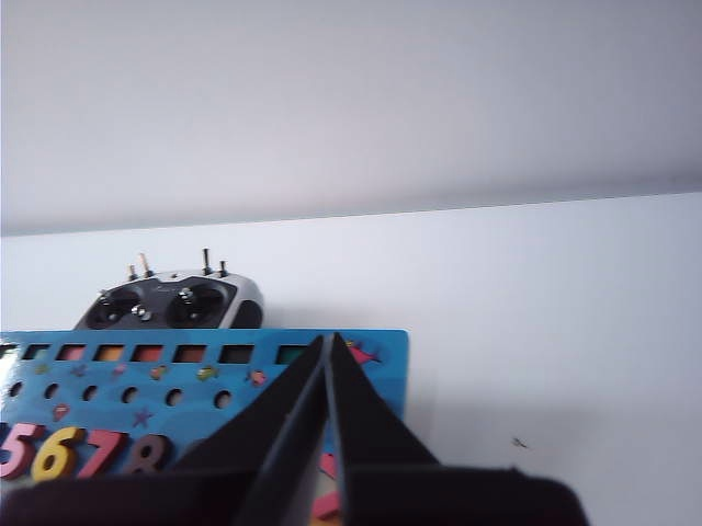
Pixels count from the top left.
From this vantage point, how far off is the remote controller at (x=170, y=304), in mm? About 431mm
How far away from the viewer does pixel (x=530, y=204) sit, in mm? About 533mm
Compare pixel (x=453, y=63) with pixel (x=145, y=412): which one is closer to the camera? Pixel (x=145, y=412)
